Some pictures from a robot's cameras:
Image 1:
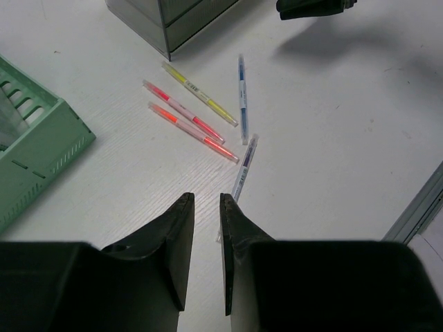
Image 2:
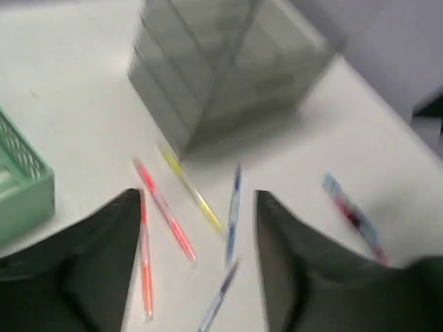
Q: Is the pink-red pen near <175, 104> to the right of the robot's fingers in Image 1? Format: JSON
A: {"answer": false}
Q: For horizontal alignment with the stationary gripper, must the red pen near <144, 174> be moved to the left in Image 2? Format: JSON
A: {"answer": false}
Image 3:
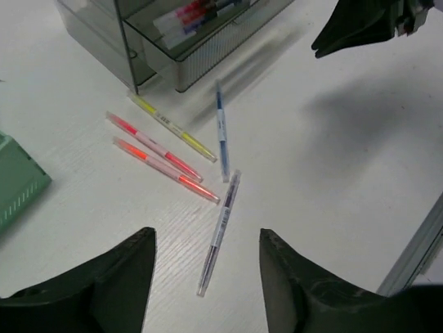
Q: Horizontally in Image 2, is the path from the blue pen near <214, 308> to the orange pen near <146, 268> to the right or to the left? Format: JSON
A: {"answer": "left"}
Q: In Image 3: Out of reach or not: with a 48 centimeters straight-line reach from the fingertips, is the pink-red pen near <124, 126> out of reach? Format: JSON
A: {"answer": false}
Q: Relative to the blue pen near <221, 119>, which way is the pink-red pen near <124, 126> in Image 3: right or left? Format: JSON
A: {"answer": "left"}
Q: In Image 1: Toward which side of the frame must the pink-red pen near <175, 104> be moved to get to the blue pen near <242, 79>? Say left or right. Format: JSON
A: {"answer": "right"}
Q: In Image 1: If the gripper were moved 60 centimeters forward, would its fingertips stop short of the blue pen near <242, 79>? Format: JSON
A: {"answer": false}
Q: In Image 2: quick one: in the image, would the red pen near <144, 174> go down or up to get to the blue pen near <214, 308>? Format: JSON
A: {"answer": "down"}
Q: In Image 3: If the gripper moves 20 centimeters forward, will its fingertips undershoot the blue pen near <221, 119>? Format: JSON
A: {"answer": true}
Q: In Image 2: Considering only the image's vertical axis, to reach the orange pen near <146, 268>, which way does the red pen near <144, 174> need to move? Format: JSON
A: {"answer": "down"}
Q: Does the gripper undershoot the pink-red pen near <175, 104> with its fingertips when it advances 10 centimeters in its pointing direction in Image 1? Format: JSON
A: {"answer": true}
